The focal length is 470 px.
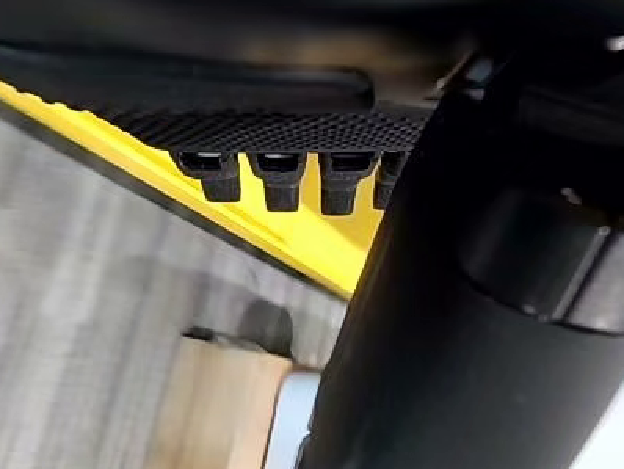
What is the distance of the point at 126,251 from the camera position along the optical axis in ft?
2.58

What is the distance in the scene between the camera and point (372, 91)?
0.211 ft

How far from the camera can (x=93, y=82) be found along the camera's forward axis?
6.5 cm

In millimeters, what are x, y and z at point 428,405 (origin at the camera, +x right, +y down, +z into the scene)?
(17, 26, 70)

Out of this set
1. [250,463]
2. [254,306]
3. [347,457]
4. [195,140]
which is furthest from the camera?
[254,306]

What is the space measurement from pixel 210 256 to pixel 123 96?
899 mm

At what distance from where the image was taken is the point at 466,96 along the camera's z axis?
6.5 centimetres

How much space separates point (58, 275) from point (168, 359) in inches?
10.67

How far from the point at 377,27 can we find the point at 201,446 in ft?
2.77

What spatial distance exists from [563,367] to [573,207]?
0.02m

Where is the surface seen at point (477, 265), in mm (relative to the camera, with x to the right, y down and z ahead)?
(21, 4, 61)

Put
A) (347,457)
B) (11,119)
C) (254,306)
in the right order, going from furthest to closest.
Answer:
(254,306) > (11,119) > (347,457)

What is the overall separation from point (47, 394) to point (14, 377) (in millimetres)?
60

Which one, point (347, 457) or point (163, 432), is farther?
point (163, 432)

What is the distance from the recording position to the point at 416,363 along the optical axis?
69mm

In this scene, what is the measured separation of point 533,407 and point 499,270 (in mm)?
22

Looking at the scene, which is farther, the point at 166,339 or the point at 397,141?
the point at 166,339

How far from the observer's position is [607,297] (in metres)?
0.06

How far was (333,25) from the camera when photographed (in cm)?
5.3

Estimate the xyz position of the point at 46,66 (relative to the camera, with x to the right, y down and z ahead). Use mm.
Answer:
(-34, -22, 62)

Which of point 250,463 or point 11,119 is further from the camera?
point 250,463

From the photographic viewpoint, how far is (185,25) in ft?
0.18

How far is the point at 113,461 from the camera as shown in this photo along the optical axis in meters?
0.80
